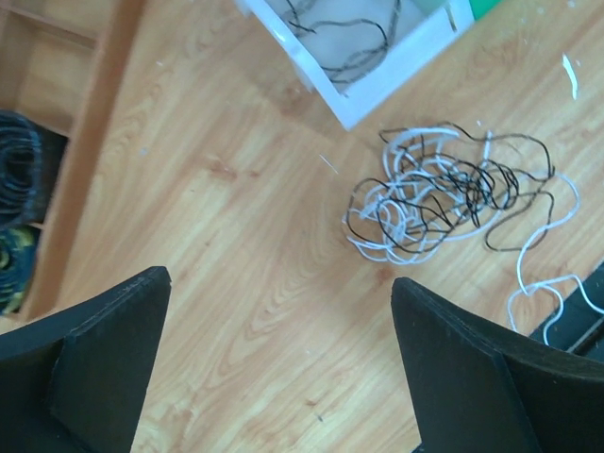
**whether point [140, 241] is farther from the viewer than point [434, 407]
(Y/N)**
Y.

**Point [276, 427] is how far from the camera? Tell me briefly.**
About 362 mm from the camera.

**Straight-line distance, point [411, 353] to point [293, 432]? Tell me briefly.**
The distance is about 277 mm.

